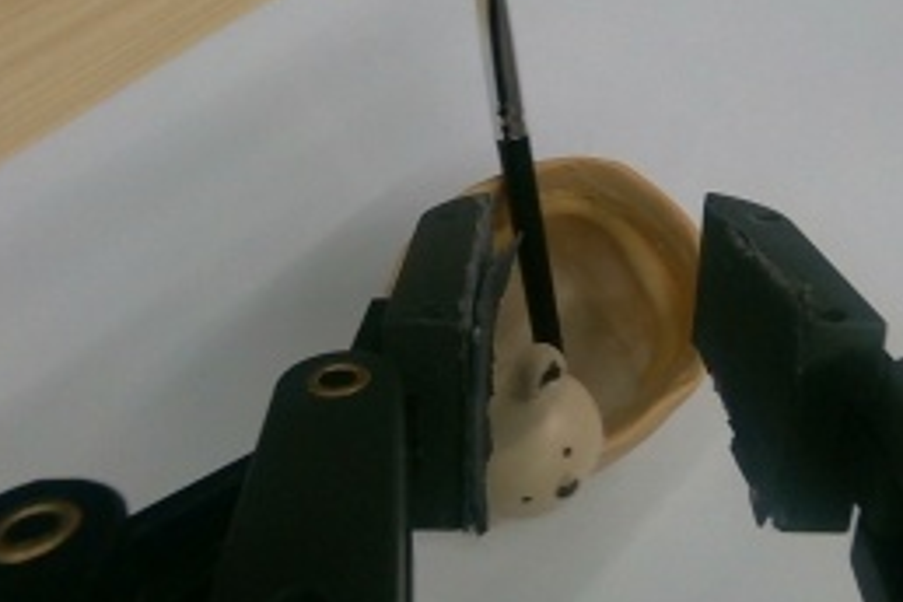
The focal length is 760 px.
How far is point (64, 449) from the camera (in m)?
0.21
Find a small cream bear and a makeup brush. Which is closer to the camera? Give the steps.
Small cream bear: at (544, 411), depth ≈ 13.0 cm
Makeup brush: at (512, 145), depth ≈ 16.5 cm
Comparison: 13.0 < 16.5
Closer to the camera: small cream bear
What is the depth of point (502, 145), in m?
0.17
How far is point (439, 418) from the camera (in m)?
0.08
